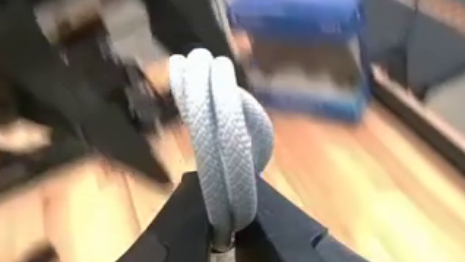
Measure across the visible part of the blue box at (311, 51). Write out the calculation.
True span ≈ 15.6 cm
Opposite edges: (253, 51), (364, 51)
Span in pixels = 364 − 253 = 111 px
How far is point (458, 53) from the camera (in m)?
2.03
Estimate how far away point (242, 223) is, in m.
0.08
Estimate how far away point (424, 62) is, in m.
2.04
